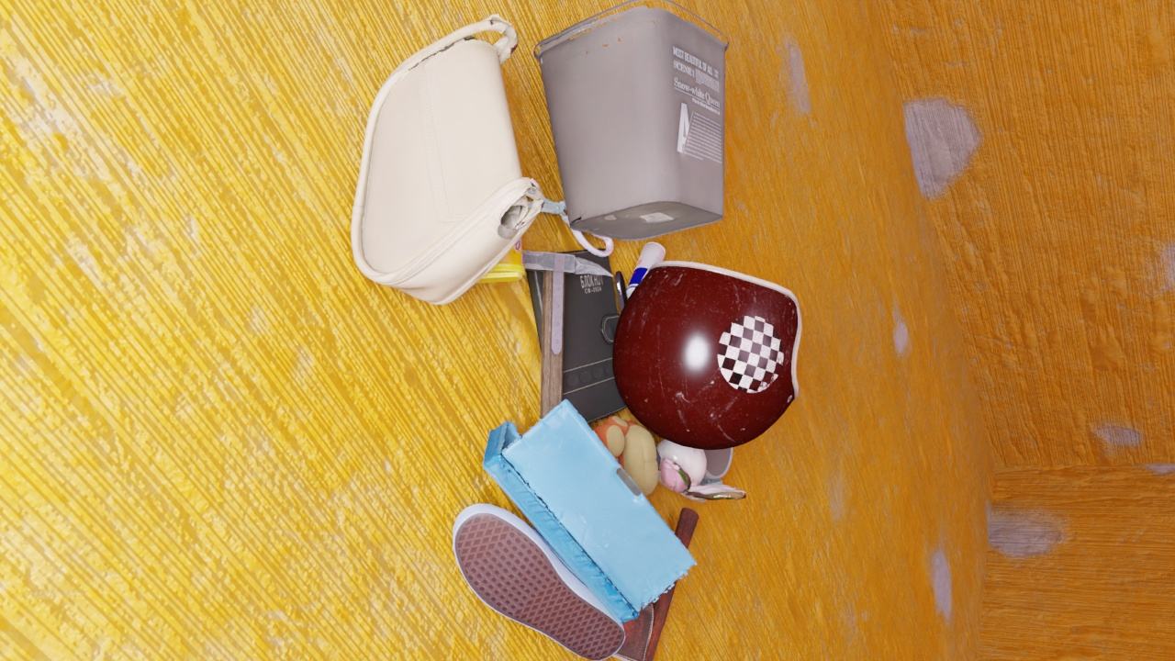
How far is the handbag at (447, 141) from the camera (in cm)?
77.7
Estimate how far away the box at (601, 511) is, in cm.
86.8
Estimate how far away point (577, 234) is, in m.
1.01
